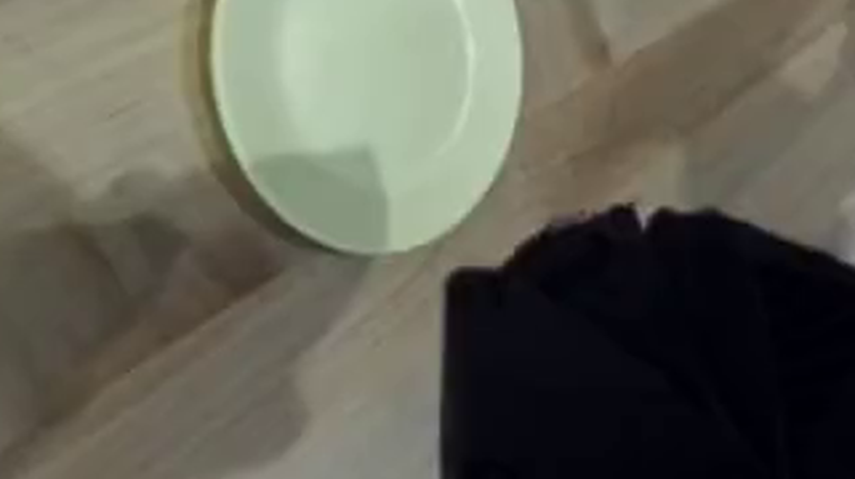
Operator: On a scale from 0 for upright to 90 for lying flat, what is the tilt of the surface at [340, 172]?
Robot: 83 degrees
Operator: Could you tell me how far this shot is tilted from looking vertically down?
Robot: 42 degrees
